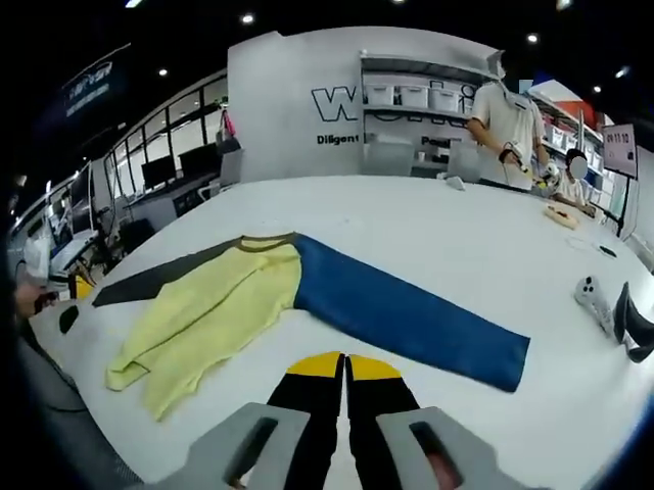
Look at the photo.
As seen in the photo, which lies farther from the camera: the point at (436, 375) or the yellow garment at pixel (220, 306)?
yellow garment at pixel (220, 306)
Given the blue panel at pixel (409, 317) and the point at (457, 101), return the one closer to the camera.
blue panel at pixel (409, 317)
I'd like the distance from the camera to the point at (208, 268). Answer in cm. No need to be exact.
36
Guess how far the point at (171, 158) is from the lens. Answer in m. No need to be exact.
2.12
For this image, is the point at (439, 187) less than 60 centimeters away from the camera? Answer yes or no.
no
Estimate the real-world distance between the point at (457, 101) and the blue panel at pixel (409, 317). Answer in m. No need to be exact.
2.24
